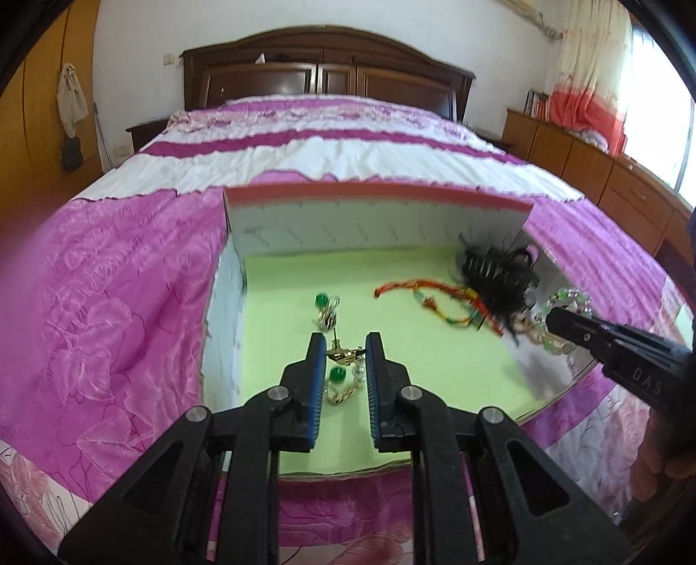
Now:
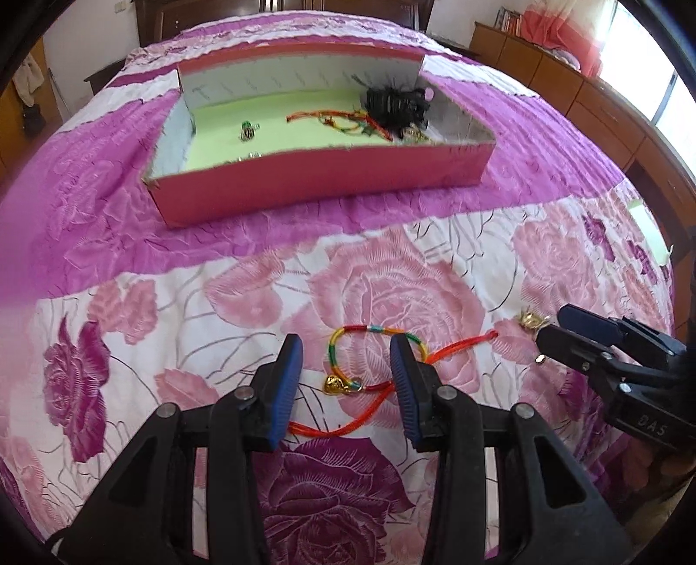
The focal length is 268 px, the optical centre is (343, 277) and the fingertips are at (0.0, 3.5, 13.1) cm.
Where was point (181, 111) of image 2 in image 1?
[229, 261]
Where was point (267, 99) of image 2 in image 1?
[348, 256]
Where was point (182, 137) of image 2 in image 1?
[230, 306]
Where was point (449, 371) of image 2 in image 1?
out of view
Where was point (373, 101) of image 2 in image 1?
[474, 268]
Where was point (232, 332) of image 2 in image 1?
out of view
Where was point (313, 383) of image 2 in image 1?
out of view
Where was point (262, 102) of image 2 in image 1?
[342, 260]
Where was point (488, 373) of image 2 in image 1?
out of view
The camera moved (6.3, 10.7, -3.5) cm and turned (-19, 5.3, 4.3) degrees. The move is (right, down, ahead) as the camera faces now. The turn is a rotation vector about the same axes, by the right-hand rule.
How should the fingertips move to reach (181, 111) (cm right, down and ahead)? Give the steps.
Same point in image 1: (229, 261)
Lens distortion: too large to triangulate
Depth by eye ~ 19.1 cm
Right of the camera ~ -16.1 cm
Down from the camera ~ -16.6 cm
Offset = (right, down, depth) - fingertips = (-16.1, -16.6, 19.1) - (0.0, 3.5, 13.1) = (-16.1, -20.1, 6.0) cm
Would the fingertips close on that exact spot? no
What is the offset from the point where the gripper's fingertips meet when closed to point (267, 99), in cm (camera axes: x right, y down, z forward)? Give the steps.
Same point in image 1: (348, 256)
Lens distortion: too large to triangulate
Depth by eye ~ 23.6 cm
Right of the camera ~ -8.3 cm
Down from the camera ~ -19.5 cm
Offset = (right, down, depth) - fingertips = (-8.3, -19.5, 23.6) - (0.0, 3.5, 13.1) = (-8.3, -23.0, 10.5) cm
Would the fingertips close on that exact spot? no
